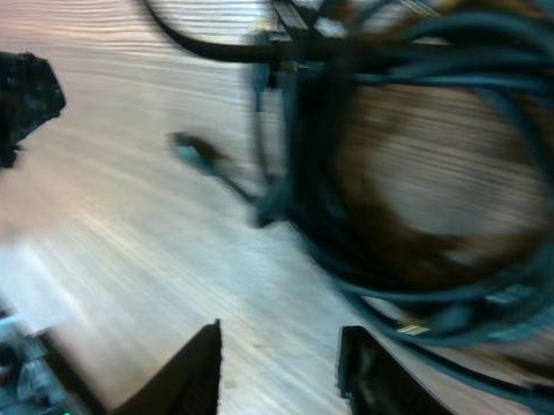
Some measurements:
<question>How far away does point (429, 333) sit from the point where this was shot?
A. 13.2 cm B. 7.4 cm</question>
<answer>A</answer>
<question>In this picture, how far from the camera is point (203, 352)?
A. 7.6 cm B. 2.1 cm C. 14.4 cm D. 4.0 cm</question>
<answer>A</answer>
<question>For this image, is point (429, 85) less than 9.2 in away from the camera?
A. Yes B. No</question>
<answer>A</answer>
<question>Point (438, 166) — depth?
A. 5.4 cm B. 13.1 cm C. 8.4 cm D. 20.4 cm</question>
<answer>B</answer>
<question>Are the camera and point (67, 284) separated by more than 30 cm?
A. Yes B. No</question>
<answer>A</answer>
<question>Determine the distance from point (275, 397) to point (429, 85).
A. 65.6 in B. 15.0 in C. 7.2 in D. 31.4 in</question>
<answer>C</answer>
